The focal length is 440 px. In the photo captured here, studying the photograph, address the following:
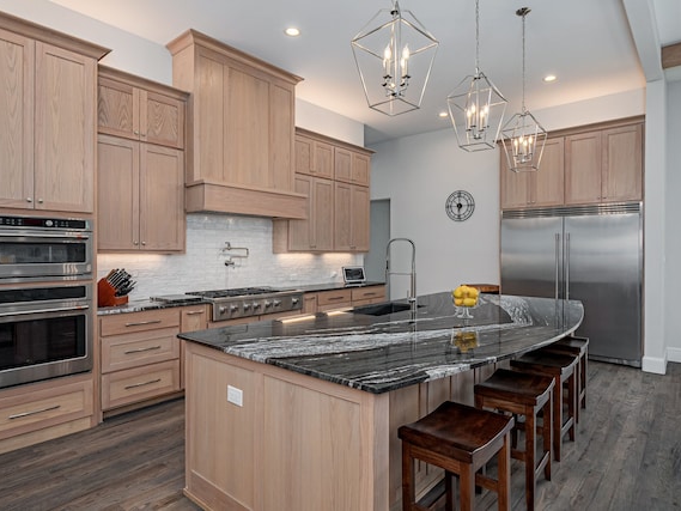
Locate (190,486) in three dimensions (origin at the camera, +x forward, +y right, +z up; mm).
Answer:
(2251, -774, -1195)

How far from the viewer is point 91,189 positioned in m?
3.17

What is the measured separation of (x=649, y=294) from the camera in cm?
469

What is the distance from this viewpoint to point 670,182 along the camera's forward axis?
507 centimetres

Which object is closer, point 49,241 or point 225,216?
point 49,241

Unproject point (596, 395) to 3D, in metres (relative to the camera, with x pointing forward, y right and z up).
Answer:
(3.92, 2.30, -1.26)

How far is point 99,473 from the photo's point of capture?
8.39ft

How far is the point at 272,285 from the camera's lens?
17.4ft

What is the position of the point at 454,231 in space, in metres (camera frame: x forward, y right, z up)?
(6.73, 1.76, 0.37)

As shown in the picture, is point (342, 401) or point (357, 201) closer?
point (342, 401)

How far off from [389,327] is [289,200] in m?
2.70

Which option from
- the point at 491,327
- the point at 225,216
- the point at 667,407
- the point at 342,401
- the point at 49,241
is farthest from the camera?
the point at 225,216

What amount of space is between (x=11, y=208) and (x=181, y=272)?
165 centimetres

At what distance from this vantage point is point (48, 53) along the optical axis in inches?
117

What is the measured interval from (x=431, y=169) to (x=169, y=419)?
5.26 metres

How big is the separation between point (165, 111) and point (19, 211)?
1.53 m

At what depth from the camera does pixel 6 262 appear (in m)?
2.79

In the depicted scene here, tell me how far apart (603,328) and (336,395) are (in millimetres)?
4597

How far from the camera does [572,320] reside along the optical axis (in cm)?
275

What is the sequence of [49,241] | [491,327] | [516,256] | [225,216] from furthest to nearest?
1. [516,256]
2. [225,216]
3. [49,241]
4. [491,327]

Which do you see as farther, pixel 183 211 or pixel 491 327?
pixel 183 211

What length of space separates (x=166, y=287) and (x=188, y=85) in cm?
189

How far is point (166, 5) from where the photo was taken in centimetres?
342
